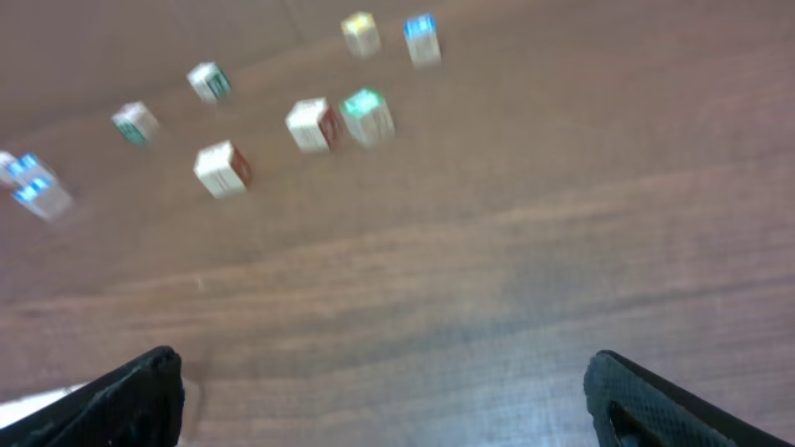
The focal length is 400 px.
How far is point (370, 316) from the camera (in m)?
0.226
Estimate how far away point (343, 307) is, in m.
0.235
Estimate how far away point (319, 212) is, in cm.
29.9
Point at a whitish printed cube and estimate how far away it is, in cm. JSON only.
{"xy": [221, 168], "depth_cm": 33.0}
